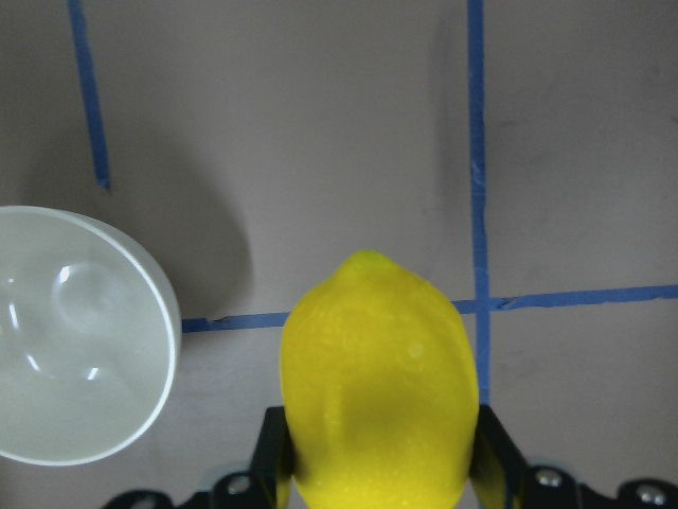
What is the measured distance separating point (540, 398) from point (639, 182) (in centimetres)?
16.2

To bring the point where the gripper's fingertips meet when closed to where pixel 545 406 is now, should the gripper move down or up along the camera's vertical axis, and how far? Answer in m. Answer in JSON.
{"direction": "down", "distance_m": 0.053}

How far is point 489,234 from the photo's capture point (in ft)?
1.079

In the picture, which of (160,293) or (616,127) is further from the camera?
(616,127)

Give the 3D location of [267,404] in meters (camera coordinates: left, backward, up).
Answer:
(0.053, -0.355, -0.108)

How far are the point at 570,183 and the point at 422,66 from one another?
0.123m

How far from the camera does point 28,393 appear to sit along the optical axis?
1.038 feet

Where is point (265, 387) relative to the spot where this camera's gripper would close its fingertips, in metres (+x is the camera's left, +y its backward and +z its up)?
(0.066, -0.192, -0.037)

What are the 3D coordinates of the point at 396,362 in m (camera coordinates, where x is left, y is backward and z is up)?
(-0.014, -0.128, -0.028)

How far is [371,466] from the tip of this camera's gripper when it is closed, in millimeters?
33

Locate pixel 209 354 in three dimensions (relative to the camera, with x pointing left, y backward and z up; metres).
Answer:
(0.093, -0.346, -0.070)

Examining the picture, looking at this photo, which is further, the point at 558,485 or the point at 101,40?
the point at 101,40

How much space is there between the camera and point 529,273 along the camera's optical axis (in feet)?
1.099

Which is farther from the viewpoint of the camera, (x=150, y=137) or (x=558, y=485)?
(x=150, y=137)

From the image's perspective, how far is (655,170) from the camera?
0.320 metres

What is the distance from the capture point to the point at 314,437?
13.3cm

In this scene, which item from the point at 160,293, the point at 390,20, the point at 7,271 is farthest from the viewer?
the point at 7,271

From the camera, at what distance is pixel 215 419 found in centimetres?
35.7

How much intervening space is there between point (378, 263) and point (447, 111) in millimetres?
202

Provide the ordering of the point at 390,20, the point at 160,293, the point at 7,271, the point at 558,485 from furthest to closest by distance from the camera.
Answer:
the point at 7,271 → the point at 390,20 → the point at 160,293 → the point at 558,485

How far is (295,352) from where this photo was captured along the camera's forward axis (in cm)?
13.8

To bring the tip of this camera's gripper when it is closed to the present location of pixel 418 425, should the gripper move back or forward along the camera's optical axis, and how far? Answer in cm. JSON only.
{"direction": "back", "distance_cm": 3.3}

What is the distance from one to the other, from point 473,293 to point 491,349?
4.4 cm

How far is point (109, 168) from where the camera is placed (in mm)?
318

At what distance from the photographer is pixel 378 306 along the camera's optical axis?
132 mm

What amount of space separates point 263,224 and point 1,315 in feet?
0.600

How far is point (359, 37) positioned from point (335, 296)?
220 millimetres
